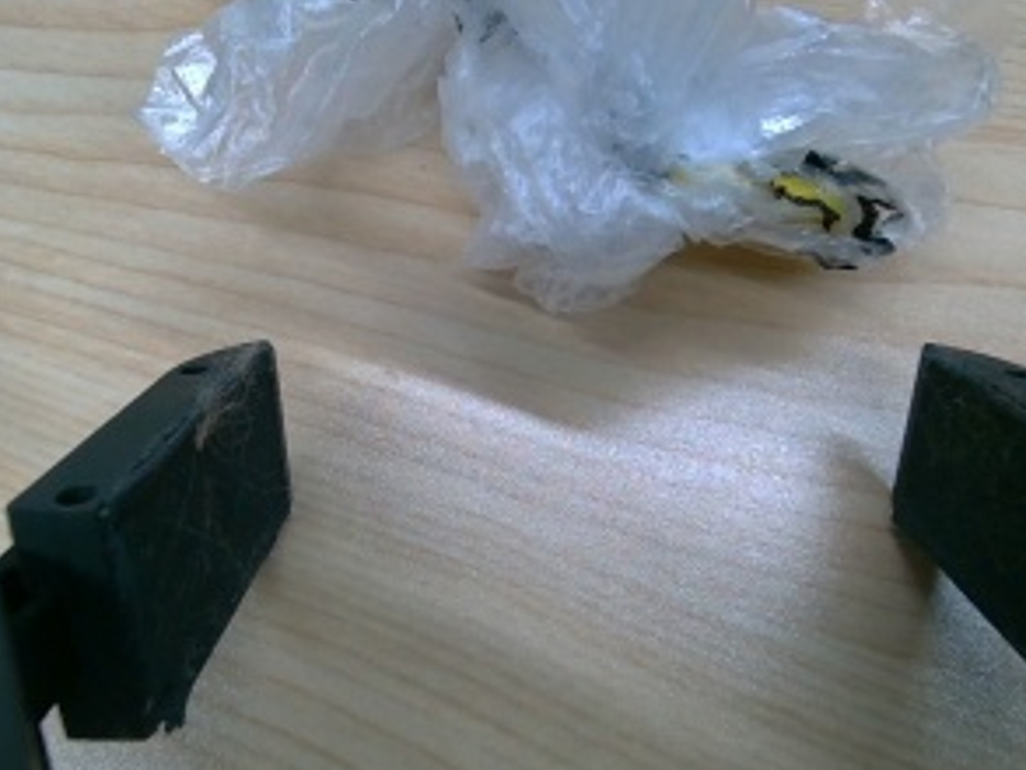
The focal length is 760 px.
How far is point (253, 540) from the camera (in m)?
0.083
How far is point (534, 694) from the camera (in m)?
0.090
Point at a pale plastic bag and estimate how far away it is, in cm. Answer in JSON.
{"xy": [670, 117], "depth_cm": 9.3}
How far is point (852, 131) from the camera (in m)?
0.098
